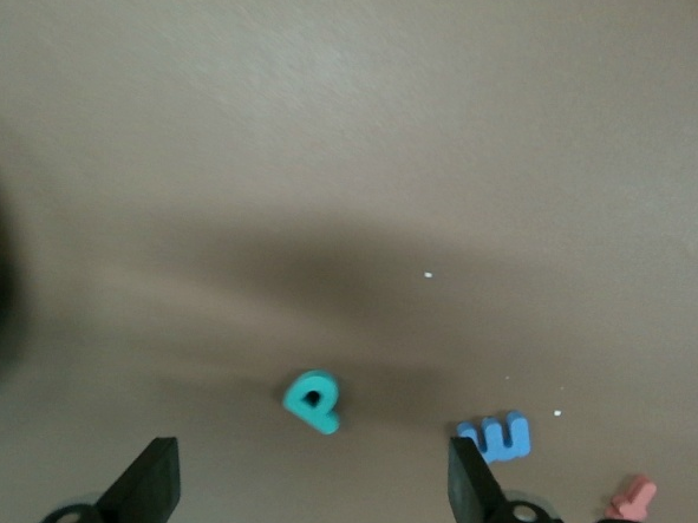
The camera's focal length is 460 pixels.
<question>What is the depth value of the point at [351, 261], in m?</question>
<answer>0.221</answer>
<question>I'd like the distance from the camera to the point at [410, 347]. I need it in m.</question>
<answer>0.232</answer>
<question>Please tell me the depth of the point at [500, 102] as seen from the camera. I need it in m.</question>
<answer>0.209</answer>
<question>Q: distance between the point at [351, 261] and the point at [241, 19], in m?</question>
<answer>0.116</answer>
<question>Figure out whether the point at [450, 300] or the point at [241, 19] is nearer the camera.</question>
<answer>point at [241, 19]</answer>
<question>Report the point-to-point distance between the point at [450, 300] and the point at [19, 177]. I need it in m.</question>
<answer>0.207</answer>
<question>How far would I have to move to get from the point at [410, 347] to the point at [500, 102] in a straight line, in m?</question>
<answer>0.124</answer>
